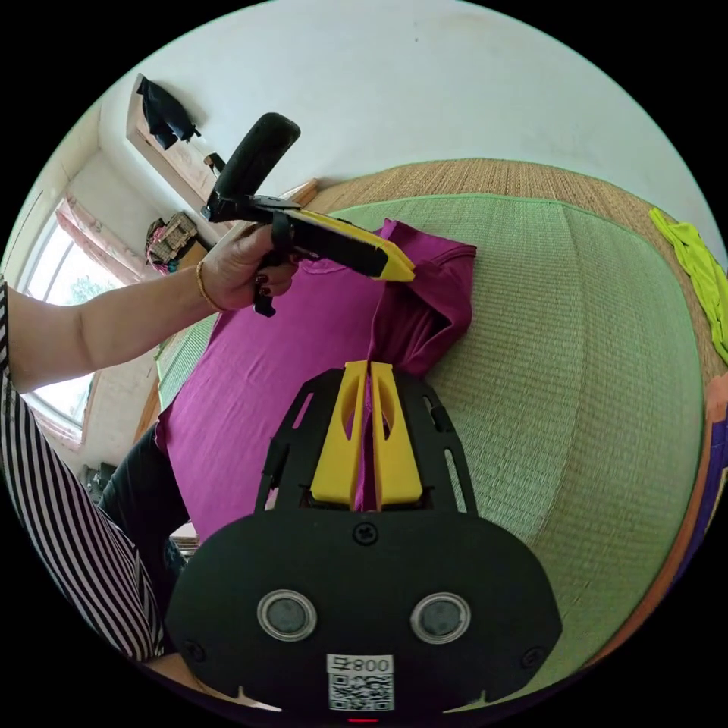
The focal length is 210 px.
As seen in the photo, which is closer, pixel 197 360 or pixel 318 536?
pixel 318 536

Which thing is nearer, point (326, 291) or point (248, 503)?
point (248, 503)

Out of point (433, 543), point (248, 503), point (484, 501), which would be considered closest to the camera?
point (433, 543)

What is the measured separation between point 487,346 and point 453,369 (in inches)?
1.48

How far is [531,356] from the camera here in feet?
0.479

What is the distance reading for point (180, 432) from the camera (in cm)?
31.5

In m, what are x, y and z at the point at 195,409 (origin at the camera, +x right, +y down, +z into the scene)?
(-0.332, 0.079, 0.327)

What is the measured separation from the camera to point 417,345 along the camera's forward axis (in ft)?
0.586

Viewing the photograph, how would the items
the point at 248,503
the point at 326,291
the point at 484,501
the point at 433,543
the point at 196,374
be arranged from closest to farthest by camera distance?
1. the point at 433,543
2. the point at 484,501
3. the point at 248,503
4. the point at 326,291
5. the point at 196,374

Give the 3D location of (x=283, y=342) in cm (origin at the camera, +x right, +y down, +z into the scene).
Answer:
(-11.9, -3.8, 28.9)

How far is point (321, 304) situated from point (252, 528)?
0.284 m

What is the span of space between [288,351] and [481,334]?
0.232 metres

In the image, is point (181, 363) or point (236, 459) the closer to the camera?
point (236, 459)

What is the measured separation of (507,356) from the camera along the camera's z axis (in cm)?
15.6

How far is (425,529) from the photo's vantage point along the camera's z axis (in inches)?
1.75

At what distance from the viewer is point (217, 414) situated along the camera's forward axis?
288mm

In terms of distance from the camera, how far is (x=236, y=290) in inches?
7.13

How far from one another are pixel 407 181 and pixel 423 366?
0.509m

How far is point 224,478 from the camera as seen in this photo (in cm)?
22.1

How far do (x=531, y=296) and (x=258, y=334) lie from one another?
38.9 cm

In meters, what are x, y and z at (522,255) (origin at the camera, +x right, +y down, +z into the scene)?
(0.185, -0.135, 0.190)

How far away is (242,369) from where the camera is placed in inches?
12.12

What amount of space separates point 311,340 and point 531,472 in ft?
0.867
